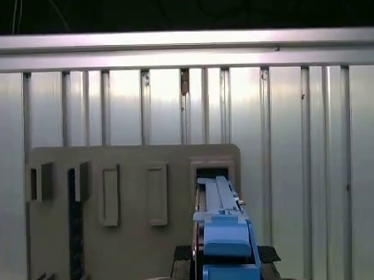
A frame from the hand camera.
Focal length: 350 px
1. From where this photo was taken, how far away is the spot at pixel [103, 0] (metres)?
1.167 metres
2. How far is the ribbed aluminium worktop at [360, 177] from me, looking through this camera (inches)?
13.6 inches
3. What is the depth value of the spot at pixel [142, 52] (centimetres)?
35.3 centimetres
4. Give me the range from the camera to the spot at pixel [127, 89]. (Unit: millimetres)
353 millimetres
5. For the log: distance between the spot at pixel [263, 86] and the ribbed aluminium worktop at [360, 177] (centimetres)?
13.4 centimetres
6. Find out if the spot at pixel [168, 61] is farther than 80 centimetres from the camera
no
